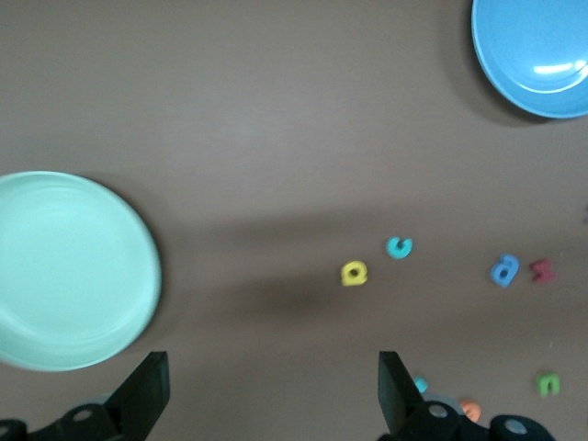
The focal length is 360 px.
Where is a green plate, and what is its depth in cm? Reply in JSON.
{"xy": [65, 272], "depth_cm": 37.8}
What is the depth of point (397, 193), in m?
0.400
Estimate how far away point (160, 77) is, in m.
0.361
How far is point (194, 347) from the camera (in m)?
0.406
